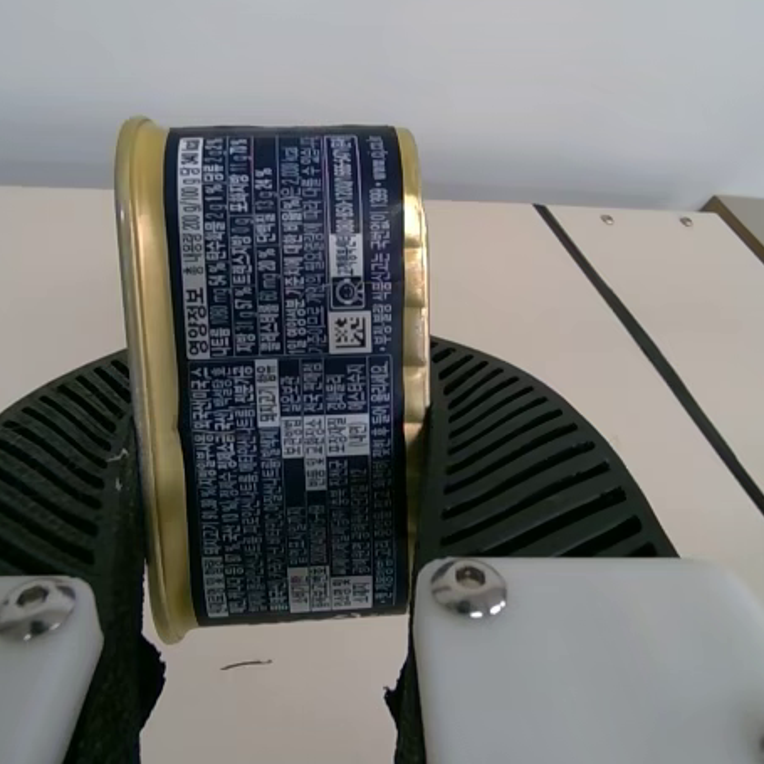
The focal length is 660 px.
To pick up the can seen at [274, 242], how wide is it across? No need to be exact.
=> about 0.05 m
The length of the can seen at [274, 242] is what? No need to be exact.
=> about 0.08 m
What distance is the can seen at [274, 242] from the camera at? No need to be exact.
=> about 0.10 m
